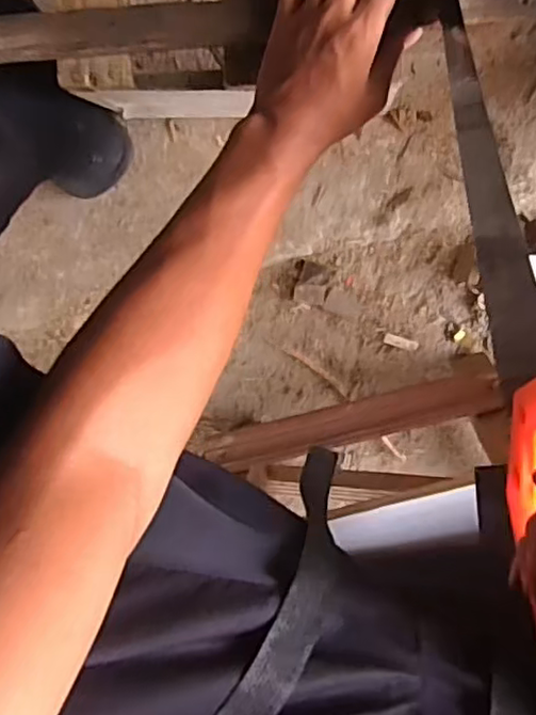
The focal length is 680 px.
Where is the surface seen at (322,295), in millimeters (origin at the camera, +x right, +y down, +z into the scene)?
(59, -69, 703)

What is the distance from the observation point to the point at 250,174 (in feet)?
1.318

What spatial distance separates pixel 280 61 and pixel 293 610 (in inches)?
12.94

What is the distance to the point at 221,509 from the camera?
0.408 metres

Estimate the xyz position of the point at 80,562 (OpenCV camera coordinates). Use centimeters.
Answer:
(-6.6, 7.1, 27.0)

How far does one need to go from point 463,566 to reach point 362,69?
315 millimetres

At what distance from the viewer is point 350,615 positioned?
383mm

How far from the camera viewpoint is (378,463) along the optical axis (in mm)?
748

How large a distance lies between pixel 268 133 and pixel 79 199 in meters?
0.315

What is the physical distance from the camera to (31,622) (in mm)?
246

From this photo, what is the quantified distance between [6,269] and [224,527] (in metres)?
0.426

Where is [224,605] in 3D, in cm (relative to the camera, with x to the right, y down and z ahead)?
(-1.9, 11.8, 36.5)

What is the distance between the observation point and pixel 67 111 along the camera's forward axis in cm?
55.3

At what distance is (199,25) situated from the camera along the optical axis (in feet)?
1.513

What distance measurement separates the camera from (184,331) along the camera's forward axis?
341 mm

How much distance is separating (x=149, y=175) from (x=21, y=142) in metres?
0.209

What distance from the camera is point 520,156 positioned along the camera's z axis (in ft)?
2.065

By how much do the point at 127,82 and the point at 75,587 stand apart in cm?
36.8
